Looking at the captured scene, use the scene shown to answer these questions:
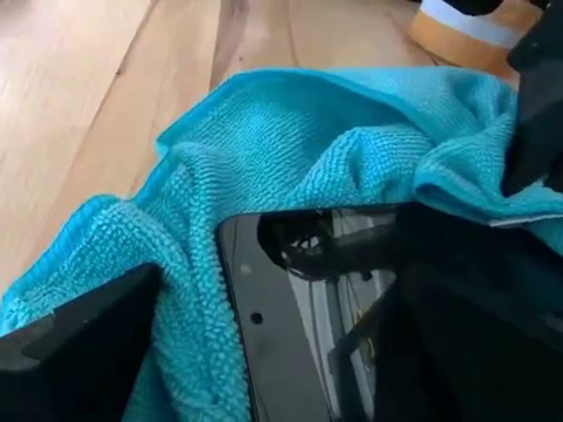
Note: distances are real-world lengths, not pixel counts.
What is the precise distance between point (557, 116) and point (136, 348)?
0.147m

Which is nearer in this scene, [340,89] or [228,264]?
[228,264]

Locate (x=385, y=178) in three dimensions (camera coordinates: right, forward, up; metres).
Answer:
(0.033, 0.125, 0.010)

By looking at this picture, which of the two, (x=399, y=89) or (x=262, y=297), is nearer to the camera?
(x=262, y=297)

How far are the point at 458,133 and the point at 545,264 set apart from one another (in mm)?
51

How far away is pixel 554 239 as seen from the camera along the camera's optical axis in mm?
132

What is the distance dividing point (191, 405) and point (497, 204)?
0.110 m

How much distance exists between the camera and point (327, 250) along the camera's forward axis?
111mm

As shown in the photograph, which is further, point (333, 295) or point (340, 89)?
point (340, 89)

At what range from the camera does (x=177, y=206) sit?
110 mm

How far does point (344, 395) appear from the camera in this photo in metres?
0.093

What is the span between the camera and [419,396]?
96mm

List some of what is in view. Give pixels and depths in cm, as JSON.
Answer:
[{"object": "black phone", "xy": [307, 307], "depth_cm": 10.1}]

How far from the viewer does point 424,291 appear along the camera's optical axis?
0.101 metres

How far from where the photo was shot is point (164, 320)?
92mm

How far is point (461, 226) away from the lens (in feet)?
0.415

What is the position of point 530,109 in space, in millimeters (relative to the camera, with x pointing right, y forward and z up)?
(85, 136, 35)

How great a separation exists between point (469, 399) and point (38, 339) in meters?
0.087
